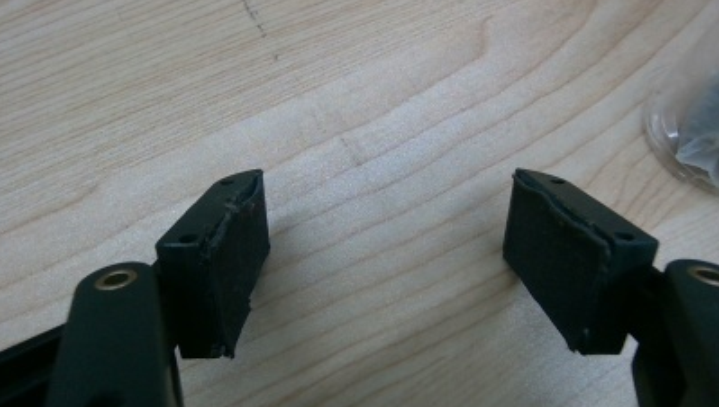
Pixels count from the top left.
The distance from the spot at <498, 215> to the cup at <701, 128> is 2.5 inches.
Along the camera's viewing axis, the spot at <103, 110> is 4.7 inches out.
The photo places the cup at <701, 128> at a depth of 4.3 inches.
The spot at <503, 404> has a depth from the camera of 3.6 inches.
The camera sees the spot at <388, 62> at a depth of 5.1 inches.
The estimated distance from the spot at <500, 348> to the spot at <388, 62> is 3.6 inches.
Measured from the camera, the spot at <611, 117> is 4.8 inches away.
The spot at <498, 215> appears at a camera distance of 4.3 inches.
